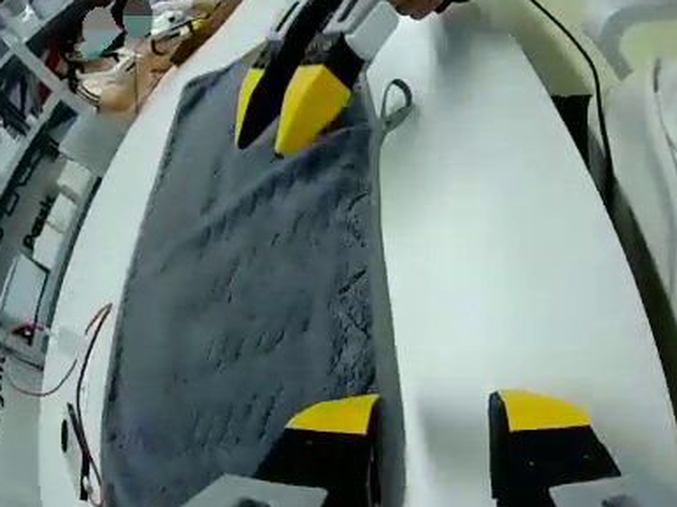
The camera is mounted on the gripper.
For the white table near (495, 269) versus the spot at pixel (195, 293), closer to the camera is the white table near (495, 269).
The Euclidean distance from the spot at pixel (349, 174) to the white table near (495, 269) measures 10.7 cm.
The depth at the spot at pixel (118, 255) is 48.0 cm.
Measured from the camera, the spot at pixel (349, 174) is 21.3 cm away.
